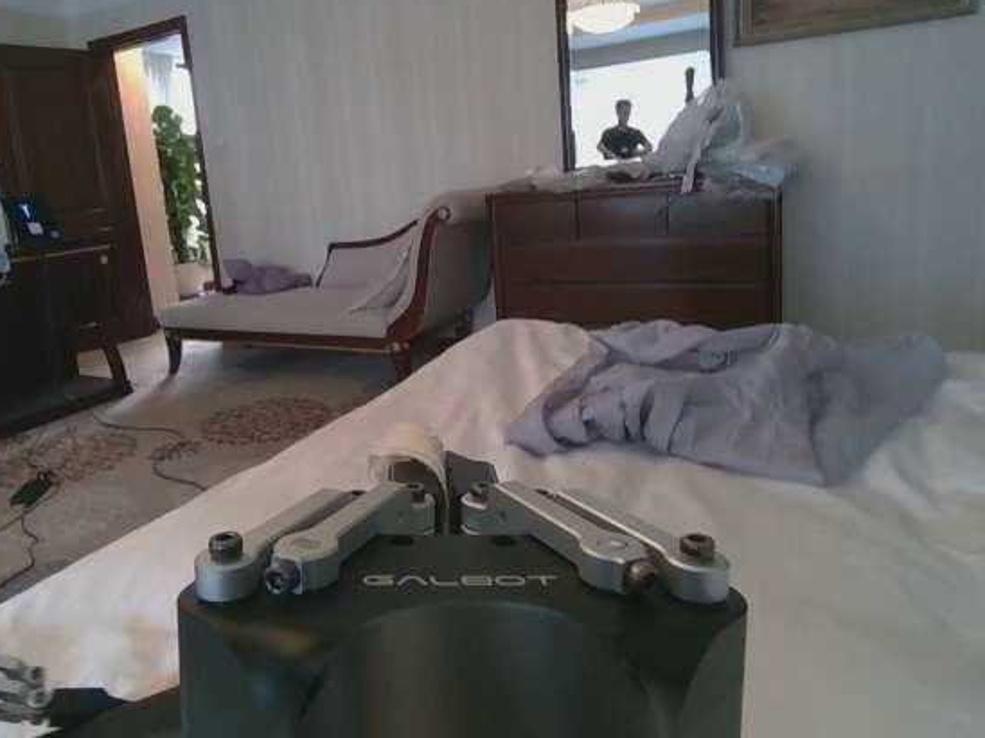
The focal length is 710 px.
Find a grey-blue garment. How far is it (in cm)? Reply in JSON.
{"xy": [772, 401], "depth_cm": 87.8}
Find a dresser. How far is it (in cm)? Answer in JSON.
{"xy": [595, 257], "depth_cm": 292.1}
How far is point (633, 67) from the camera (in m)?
3.12
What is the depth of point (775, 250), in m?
2.59
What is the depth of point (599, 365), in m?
1.04
